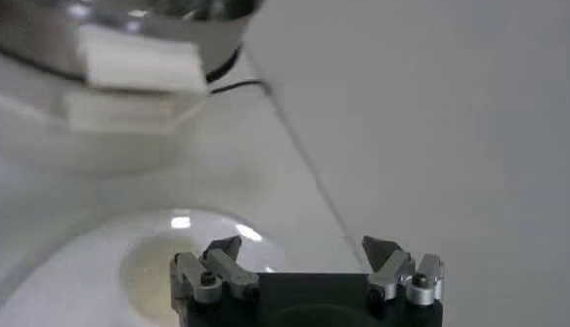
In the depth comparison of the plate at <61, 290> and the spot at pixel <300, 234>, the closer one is the plate at <61, 290>.
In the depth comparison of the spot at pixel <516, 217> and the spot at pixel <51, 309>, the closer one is the spot at pixel <51, 309>.
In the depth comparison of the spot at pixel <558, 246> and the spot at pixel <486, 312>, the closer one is the spot at pixel <558, 246>.
